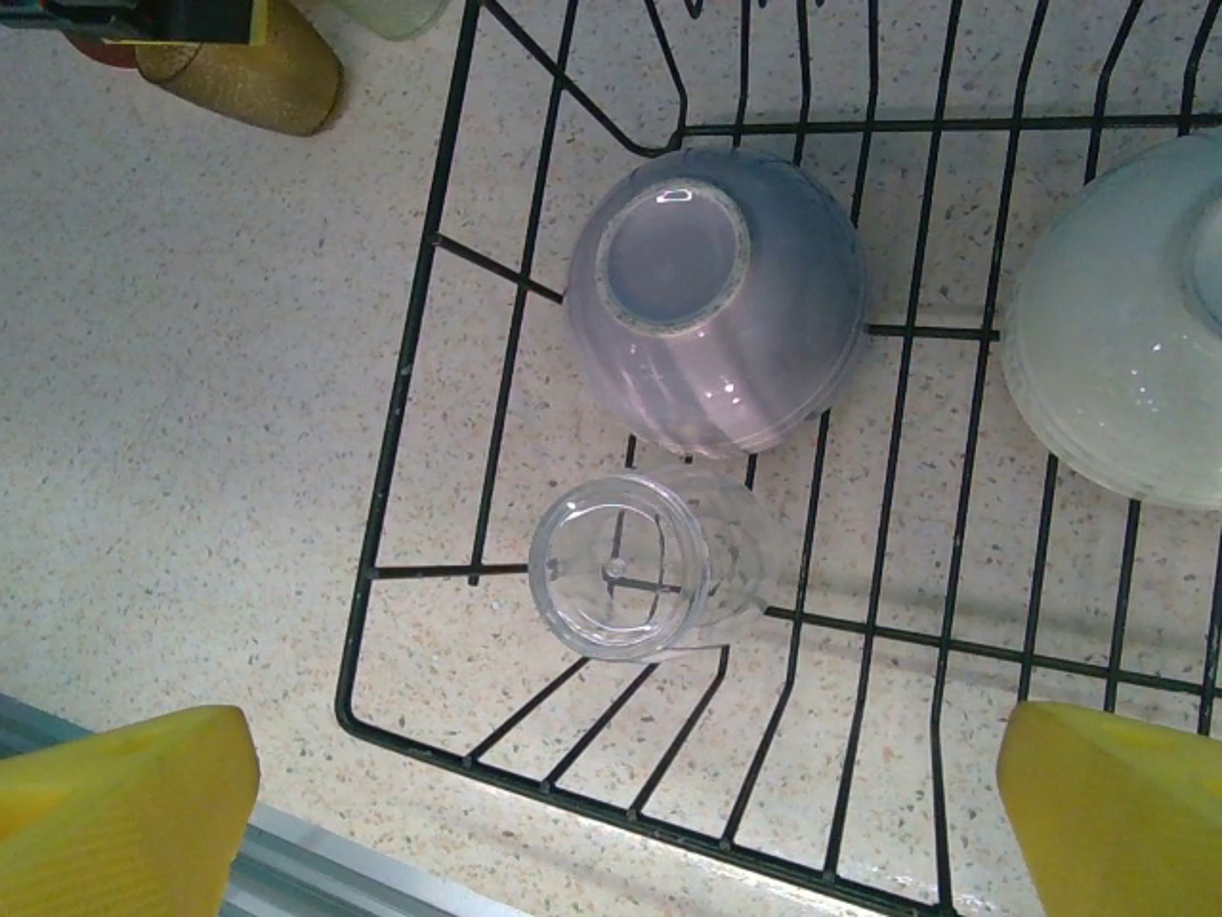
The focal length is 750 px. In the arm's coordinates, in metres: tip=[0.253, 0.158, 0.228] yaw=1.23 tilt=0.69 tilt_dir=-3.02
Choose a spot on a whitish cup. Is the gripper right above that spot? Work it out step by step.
Whitish cup: pixel (1129, 325)
Going straight down, the gripper lands at: (814, 630)
Gap right in the picture ≈ 0.095 m
Gap up in the picture ≈ 0.087 m
Picture right, in the arm's axes = (cos(yaw), sin(yaw)) = (cos(1.23), sin(1.23)) = (0.334, 0.942)
Picture up, in the arm's axes = (-sin(yaw), cos(yaw)) = (-0.942, 0.334)
Move = gap right * picture right + gap up * picture up = 0.095 * (0.334, 0.942) + 0.087 * (-0.942, 0.334) = (-0.050, 0.119) m
New position = tip + move = (0.253, 0.158) + (-0.050, 0.119) = (0.203, 0.277) m
Length of the move = sqrt((-0.050)^2 + 0.119^2) = 0.129 m
Lined up (within 0.02 m)? 0.129 >= 0.02, so no
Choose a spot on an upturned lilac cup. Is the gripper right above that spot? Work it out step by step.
Upturned lilac cup: pixel (715, 306)
Going straight down, the gripper lands at: (814, 630)
Gap right in the picture ≈ -0.014 m
Gap up in the picture ≈ 0.103 m
Picture right, in the arm's axes = (cos(yaw), sin(yaw)) = (cos(1.23), sin(1.23)) = (0.334, 0.942)
Picture up, in the arm's axes = (-sin(yaw), cos(yaw)) = (-0.942, 0.334)
Move = gap right * picture right + gap up * picture up = -0.014 * (0.334, 0.942) + 0.103 * (-0.942, 0.334) = (-0.102, 0.021) m
New position = tip + move = (0.253, 0.158) + (-0.102, 0.021) = (0.151, 0.179) m
Length of the move = sqrt((-0.102)^2 + 0.021^2) = 0.104 m
Lined up (within 0.02 m)? 0.104 >= 0.02, so no
